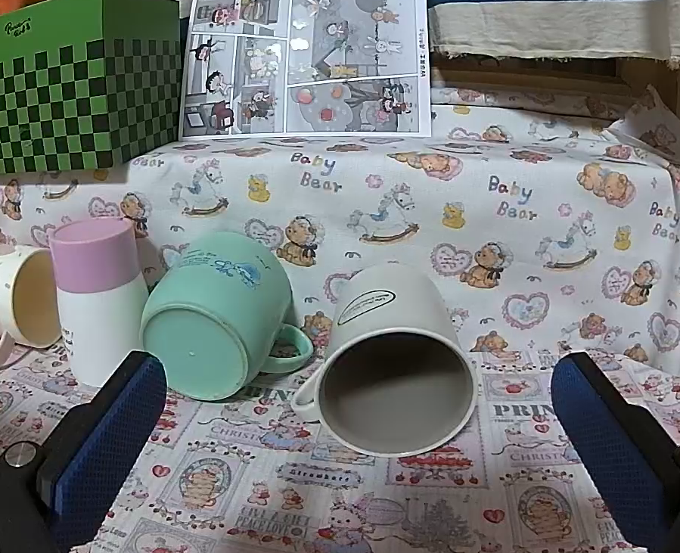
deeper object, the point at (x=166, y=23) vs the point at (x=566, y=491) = the point at (x=166, y=23)
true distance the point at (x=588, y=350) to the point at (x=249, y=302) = 26.3cm
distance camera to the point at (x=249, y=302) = 28.0cm
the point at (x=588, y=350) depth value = 33.4cm
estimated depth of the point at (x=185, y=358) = 27.2cm
